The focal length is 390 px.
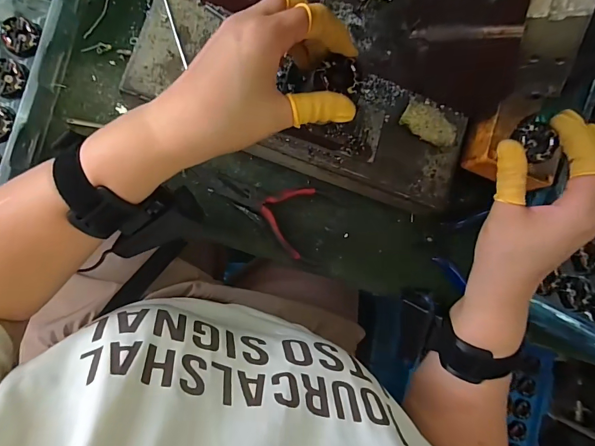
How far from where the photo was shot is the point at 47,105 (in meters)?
0.32

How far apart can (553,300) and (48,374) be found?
436 mm

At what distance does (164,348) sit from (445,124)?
0.970 ft

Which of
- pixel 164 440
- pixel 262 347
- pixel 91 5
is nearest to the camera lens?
pixel 164 440

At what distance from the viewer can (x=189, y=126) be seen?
214 millimetres

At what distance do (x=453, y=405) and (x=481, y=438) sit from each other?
32 mm

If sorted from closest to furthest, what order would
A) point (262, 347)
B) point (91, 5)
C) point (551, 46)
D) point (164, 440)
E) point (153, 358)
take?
point (551, 46) → point (164, 440) → point (153, 358) → point (262, 347) → point (91, 5)

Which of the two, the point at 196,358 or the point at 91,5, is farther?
the point at 91,5

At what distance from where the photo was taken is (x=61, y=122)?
32.8 centimetres

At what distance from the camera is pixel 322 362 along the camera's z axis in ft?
0.98

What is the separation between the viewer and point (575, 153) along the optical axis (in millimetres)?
300

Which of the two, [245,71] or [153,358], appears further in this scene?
[153,358]

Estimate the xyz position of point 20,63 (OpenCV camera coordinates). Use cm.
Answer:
(-23.9, -13.8, 30.9)

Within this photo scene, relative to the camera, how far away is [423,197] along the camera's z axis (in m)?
0.35

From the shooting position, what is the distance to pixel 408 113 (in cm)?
34.8

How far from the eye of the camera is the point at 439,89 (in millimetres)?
364

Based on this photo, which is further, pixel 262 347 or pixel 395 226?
pixel 395 226

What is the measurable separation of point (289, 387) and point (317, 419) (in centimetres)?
2.6

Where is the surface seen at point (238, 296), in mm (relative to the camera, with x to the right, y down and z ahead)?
(-81, 99, 517)

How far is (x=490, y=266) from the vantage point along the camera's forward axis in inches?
12.78

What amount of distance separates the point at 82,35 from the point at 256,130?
0.23 metres

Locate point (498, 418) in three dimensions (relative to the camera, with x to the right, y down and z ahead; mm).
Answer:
(175, 172, 364)

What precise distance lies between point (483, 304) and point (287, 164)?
201 mm
